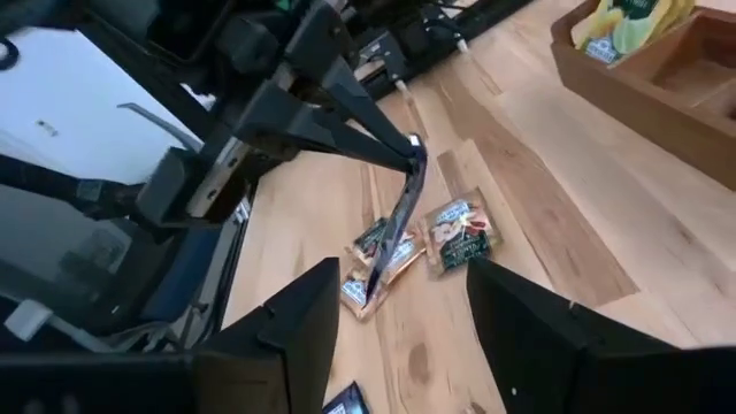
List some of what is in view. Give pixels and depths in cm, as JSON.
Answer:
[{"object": "held sachet", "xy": [399, 219], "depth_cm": 17.6}]

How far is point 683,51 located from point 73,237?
215.8 cm

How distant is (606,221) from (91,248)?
2.064 meters

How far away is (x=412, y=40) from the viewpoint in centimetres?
56.2

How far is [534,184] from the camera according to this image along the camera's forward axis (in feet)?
1.057

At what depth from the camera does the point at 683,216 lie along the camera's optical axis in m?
0.237

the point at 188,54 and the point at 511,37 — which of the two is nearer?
the point at 188,54

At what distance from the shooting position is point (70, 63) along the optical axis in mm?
2046

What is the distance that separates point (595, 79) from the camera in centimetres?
31.2

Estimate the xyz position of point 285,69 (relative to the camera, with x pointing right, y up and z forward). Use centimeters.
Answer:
(-4.1, 6.2, 17.0)

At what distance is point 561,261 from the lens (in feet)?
0.867

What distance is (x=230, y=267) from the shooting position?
0.528 m

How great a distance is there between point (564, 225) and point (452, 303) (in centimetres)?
10.3

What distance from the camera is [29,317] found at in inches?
45.34

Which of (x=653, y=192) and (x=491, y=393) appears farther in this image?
(x=653, y=192)

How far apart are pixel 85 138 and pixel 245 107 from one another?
275.2 centimetres

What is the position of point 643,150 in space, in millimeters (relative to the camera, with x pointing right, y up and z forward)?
(205, 43, 283)

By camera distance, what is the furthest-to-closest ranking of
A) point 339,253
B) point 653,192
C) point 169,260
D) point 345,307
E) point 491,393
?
point 169,260 → point 339,253 → point 345,307 → point 653,192 → point 491,393
